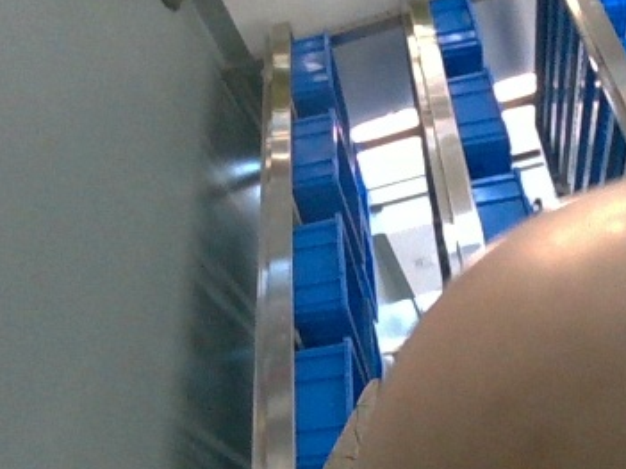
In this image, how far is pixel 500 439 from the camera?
0.213 ft

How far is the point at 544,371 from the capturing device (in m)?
0.065

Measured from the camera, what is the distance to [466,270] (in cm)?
8.7

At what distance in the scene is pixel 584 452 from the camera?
0.199 feet

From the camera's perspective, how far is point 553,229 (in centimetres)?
7.7

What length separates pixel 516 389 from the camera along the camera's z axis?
0.066 metres

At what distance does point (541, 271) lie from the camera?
0.072 m

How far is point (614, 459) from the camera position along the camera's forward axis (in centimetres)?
5.9

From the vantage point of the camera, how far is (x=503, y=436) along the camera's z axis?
0.213ft

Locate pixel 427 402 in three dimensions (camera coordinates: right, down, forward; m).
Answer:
(0.012, 0.017, 0.073)

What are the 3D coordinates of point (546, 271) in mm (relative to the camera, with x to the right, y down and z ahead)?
(24, 4, 72)
